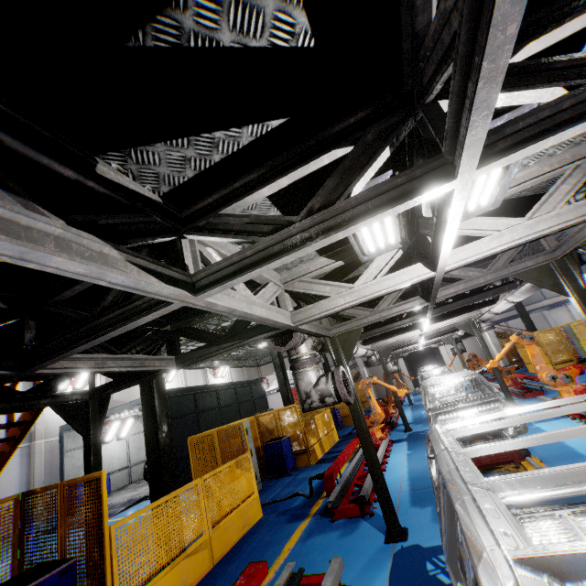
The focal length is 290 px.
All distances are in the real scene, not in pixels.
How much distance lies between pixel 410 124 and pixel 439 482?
8.03ft

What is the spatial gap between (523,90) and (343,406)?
19083 millimetres

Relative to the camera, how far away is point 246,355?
127 ft

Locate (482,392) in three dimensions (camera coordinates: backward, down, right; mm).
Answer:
(-9109, 3089, 5907)

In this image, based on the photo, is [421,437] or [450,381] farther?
[421,437]

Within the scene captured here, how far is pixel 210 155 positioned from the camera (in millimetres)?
2055

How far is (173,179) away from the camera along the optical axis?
2.17 m

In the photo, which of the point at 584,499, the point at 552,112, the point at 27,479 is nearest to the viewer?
the point at 552,112

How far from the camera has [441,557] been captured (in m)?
3.98

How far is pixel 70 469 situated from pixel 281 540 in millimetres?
16671

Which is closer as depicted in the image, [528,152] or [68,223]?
[68,223]

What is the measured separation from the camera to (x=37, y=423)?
56.3ft

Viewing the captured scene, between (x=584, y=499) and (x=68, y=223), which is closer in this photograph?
(x=68, y=223)

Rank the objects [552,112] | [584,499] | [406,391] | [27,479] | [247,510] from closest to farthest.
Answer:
1. [552,112]
2. [584,499]
3. [247,510]
4. [406,391]
5. [27,479]

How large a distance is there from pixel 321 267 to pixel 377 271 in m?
0.76

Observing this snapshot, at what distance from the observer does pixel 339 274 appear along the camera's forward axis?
4977 millimetres

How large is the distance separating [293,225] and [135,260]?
1045 mm

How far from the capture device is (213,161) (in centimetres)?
211

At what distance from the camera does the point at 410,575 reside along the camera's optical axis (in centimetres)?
381

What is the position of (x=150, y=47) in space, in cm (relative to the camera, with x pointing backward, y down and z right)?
(-140, -117, -68)

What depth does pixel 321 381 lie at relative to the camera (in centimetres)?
461

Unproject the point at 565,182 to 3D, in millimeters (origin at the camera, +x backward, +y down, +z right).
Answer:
(-3219, -1212, 2992)

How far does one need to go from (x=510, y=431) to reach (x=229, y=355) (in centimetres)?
3246
